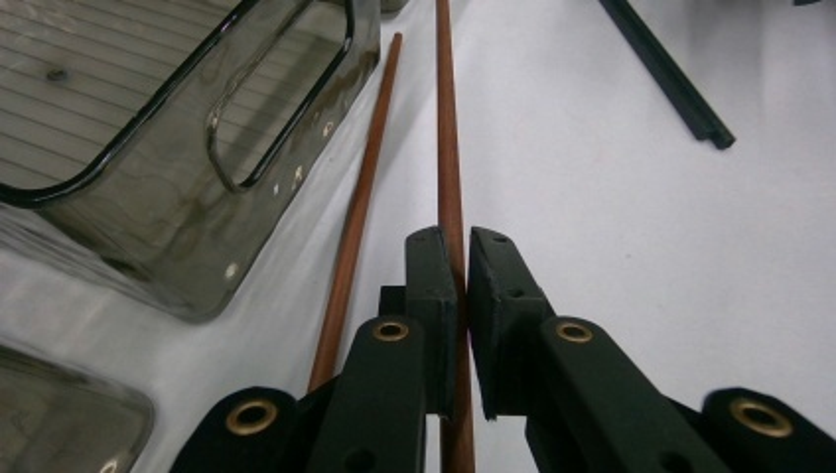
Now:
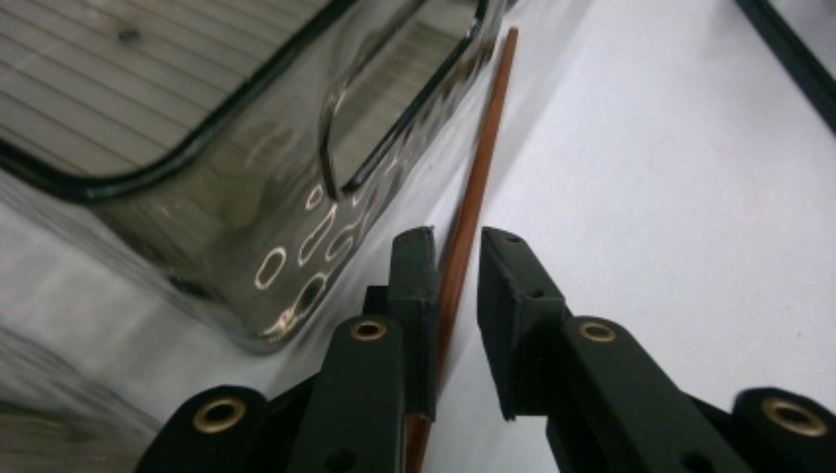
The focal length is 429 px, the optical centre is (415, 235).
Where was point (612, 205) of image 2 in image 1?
[482, 173]
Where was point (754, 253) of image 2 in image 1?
[595, 197]
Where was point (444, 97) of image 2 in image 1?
[330, 104]
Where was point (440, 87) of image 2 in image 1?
[322, 95]
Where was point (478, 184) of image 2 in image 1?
[370, 169]
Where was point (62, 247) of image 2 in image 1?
[21, 262]
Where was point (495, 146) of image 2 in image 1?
[385, 136]
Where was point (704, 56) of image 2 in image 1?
[562, 39]
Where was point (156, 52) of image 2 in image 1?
[83, 87]
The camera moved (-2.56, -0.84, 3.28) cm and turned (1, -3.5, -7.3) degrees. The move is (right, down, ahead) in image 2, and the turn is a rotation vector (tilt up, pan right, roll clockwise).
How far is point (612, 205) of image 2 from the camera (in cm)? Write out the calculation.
Match in image 1: (482, 173)
Lens distortion: small
Corrected for the turn = (482, 173) rotated by (-1, 3.5, 7.3) degrees = (516, 191)
Disparity in x = 516 - 612 = -96 px
Pixels from centre = 516 - 415 = 101 px
Depth = (focal length * move right - pixels from centre * move ahead) / disparity = (429 * (-2.56) - 101 * 3.28) / (-96) = (-1098.24 - 331.28) / (-96) = -1429.52 / (-96) = 14.9 cm
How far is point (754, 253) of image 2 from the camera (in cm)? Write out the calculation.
Match in image 1: (595, 197)
Lens distortion: small
Corrected for the turn = (595, 197) rotated by (-1, 3.5, 7.3) degrees = (629, 229)
Disparity in x = 629 - 754 = -125 px
Pixels from centre = 629 - 415 = 214 px
Depth = (focal length * move right - pixels from centre * move ahead) / disparity = (429 * (-2.56) - 214 * 3.28) / (-125) = (-1098.24 - 701.92) / (-125) = -1800.16 / (-125) = 14.4 cm
